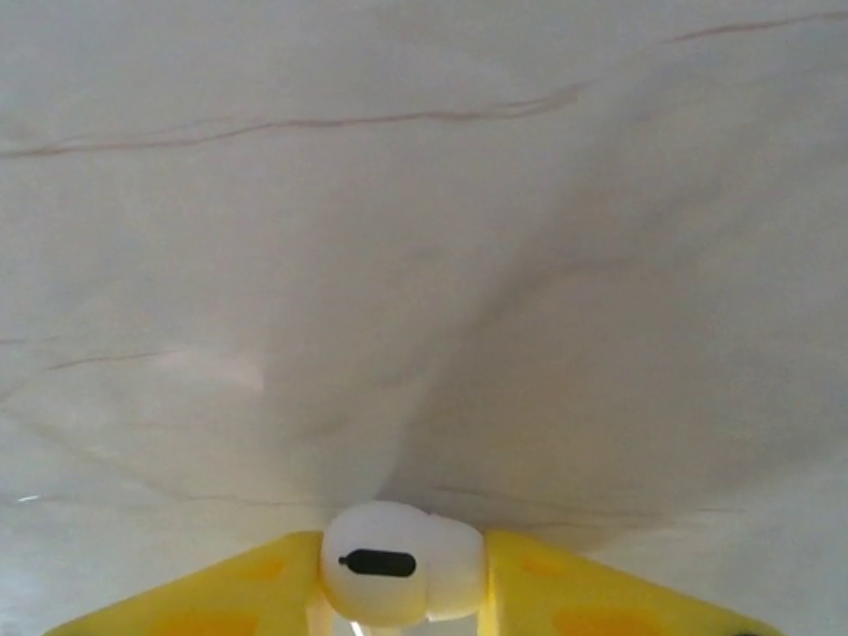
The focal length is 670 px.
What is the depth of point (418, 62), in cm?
7.0
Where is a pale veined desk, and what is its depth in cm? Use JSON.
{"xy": [402, 159], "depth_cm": 7.4}
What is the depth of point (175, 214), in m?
0.080
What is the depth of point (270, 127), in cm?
7.5
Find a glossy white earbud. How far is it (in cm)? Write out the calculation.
Location: (397, 563)
Edges: (325, 530), (440, 620)
Span in pixels = sqrt((440 - 325)^2 + (620 - 530)^2) = 146 px
Actual span ≈ 1.9 cm
Depth = focal length * actual span / span in pixels = 670 * 1.9 / 146 = 8.7 cm
